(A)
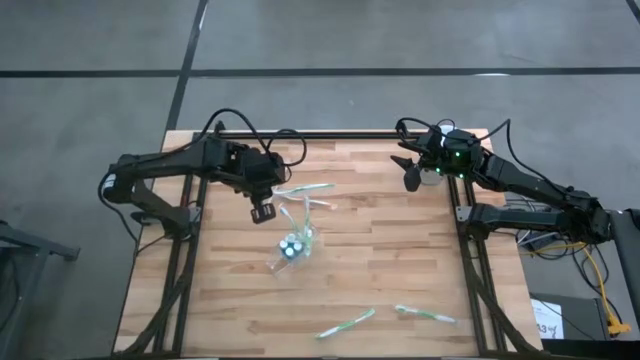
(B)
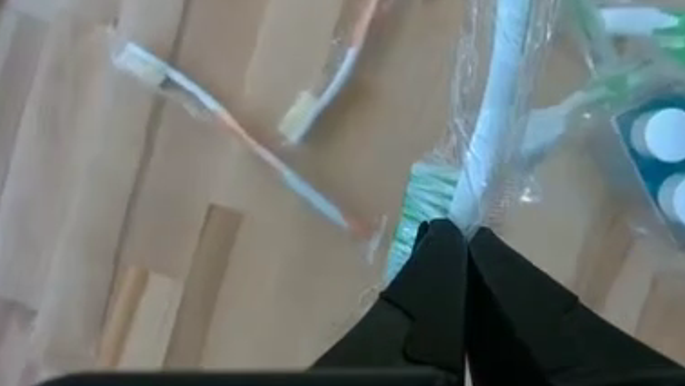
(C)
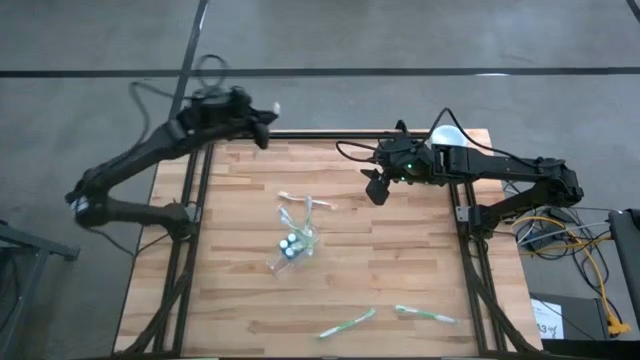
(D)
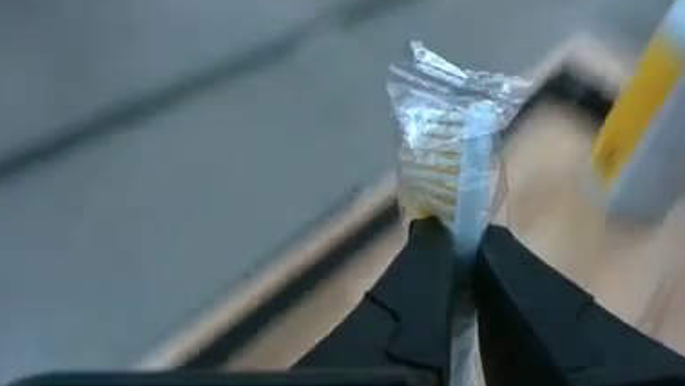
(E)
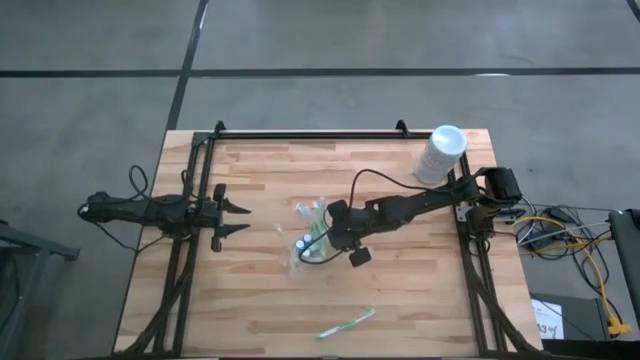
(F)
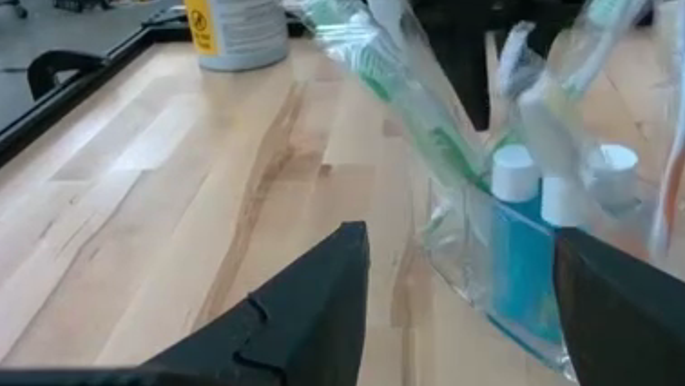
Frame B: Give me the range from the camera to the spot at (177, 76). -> Maybe 36.1 cm.
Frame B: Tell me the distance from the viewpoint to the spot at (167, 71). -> That's 36.2 cm.
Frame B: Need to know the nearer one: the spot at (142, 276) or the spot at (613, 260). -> It looks like the spot at (613, 260) is nearer.
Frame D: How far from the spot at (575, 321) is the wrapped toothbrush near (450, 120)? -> Approximately 5.2 cm.
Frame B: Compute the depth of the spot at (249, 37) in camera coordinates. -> I'd estimate 35.4 cm.
